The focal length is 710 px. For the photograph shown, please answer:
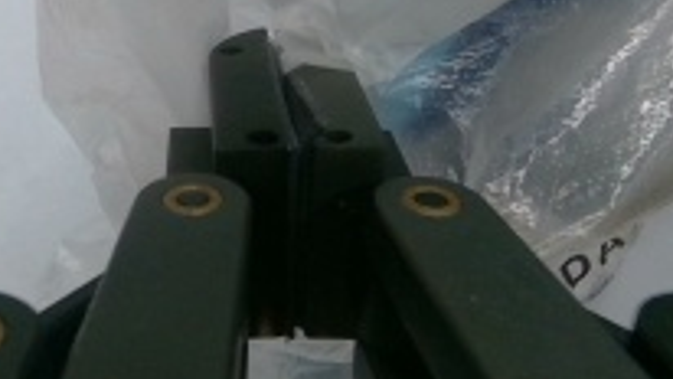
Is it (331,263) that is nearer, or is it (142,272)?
(142,272)

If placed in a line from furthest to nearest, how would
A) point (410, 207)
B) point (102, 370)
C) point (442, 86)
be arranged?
point (442, 86)
point (410, 207)
point (102, 370)

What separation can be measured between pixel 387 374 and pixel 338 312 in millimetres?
13

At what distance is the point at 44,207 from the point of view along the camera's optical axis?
0.872ft

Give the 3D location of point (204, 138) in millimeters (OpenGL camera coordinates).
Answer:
(-18, 7, -94)

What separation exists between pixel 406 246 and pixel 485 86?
3.11 inches

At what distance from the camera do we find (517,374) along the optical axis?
58 mm

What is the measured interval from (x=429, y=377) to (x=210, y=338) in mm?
26

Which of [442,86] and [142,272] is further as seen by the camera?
[442,86]

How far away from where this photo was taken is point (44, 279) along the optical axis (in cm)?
24.9

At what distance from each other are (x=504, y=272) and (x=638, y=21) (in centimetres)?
10.1

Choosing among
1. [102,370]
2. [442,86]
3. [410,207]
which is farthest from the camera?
[442,86]

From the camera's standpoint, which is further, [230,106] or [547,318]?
[230,106]

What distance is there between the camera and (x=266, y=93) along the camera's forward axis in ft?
0.320

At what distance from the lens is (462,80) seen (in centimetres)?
14.3

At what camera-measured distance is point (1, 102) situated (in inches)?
11.30

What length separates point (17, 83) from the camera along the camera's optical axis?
0.972ft

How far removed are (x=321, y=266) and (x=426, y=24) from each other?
64 millimetres

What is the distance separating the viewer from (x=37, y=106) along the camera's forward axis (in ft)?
0.957

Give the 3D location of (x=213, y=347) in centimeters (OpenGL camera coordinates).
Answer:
(-1.0, -1.3, -5.8)

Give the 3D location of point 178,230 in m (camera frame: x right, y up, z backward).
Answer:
(-0.016, -0.004, -0.072)

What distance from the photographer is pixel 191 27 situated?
130 mm

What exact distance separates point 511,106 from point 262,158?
75mm
